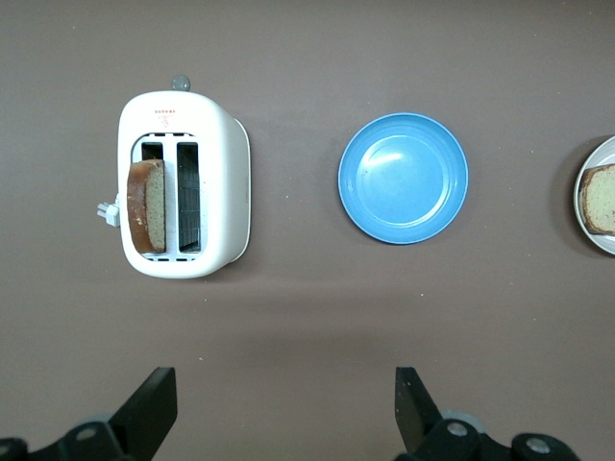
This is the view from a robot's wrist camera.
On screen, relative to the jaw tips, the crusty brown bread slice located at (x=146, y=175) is higher.
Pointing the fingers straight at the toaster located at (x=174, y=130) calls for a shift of 147 millimetres to the left and 159 millimetres up.
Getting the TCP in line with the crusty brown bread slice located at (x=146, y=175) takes 163 millimetres to the left and 104 millimetres up.
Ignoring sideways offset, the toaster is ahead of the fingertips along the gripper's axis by 278 millimetres.
